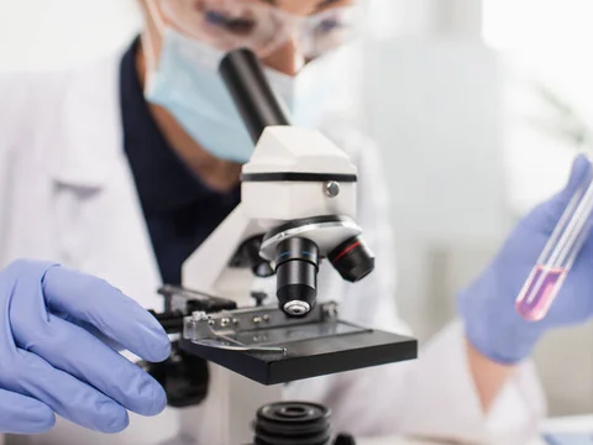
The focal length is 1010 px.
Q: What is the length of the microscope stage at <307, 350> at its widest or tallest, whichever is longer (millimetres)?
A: Roughly 140 mm at its longest.
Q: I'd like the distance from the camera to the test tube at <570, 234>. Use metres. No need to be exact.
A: 0.73 m from the camera.
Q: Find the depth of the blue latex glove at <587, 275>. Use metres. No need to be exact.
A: Roughly 0.77 m from the viewpoint.
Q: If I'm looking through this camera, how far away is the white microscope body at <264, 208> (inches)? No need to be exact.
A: The depth is 24 in.
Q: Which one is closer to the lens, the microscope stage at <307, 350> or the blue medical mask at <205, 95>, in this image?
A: Should be the microscope stage.
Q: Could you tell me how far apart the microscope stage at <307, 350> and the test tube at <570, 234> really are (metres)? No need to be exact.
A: They're about 0.23 m apart.
